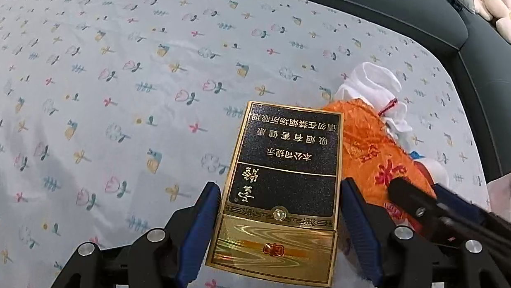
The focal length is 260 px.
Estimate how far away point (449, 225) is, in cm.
9.6
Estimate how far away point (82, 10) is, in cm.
27.1
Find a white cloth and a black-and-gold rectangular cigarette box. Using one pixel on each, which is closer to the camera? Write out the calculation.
White cloth: pixel (372, 83), depth ≈ 27.7 cm
Black-and-gold rectangular cigarette box: pixel (275, 225), depth ≈ 10.4 cm
Depths: 10.4 < 27.7
Closer to the camera: black-and-gold rectangular cigarette box
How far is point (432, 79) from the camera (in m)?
0.37
